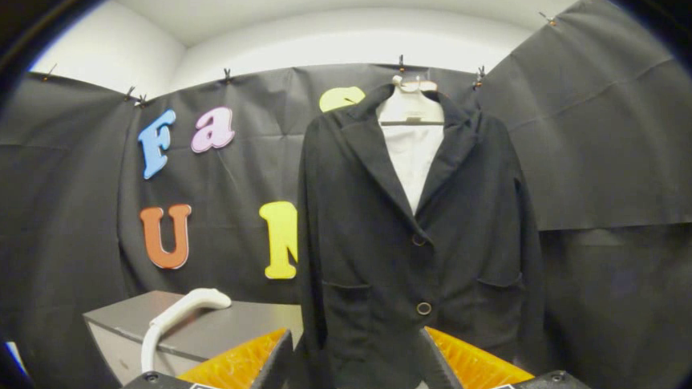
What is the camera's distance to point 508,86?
2.361 ft

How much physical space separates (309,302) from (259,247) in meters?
0.540

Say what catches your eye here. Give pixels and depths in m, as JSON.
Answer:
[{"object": "white steamer", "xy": [186, 308], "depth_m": 0.428}, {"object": "black jacket", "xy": [414, 260], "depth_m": 0.378}, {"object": "grey cabinet", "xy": [218, 332], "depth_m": 0.392}]

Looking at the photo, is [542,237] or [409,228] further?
[542,237]

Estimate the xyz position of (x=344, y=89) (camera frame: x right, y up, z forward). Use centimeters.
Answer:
(-1.3, 51.6, 101.4)

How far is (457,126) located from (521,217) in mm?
224

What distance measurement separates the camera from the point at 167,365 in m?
0.268

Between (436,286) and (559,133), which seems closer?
(436,286)

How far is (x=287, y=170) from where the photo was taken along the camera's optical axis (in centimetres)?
96.4

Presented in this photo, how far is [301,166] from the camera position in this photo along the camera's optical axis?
20.80 inches

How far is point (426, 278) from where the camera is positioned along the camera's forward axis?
14.44 inches

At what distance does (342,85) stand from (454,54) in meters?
0.621

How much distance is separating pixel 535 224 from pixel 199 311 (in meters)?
0.771

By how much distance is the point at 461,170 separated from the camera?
0.407 metres

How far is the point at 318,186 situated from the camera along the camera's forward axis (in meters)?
0.469

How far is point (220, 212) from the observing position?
949 millimetres

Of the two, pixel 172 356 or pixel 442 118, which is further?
pixel 442 118

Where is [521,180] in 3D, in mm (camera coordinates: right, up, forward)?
(330, 44, 410)
